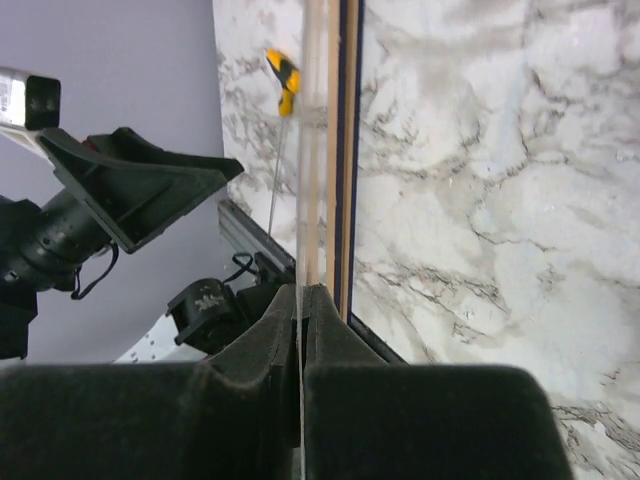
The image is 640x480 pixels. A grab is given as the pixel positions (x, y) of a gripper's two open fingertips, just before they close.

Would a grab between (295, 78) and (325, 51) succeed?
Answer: No

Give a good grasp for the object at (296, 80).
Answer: [[275, 83], [291, 38]]

